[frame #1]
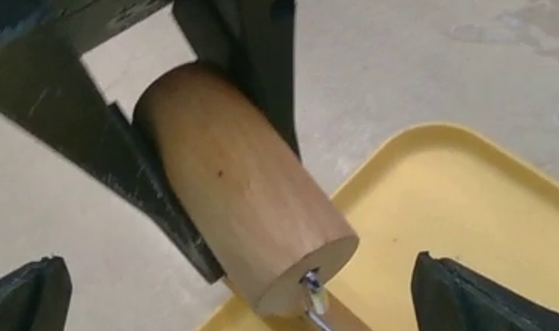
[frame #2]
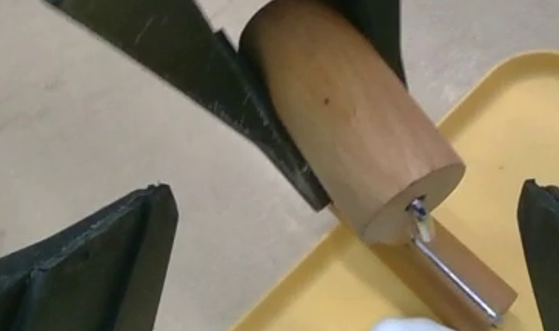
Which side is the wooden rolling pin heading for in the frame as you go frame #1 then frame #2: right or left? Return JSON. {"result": "right"}
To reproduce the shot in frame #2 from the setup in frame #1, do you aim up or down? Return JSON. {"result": "down"}
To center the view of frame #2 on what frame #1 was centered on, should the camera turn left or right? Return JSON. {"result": "right"}
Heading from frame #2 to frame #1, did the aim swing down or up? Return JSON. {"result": "up"}
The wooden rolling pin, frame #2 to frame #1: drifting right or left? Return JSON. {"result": "left"}
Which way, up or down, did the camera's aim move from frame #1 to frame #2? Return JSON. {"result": "down"}
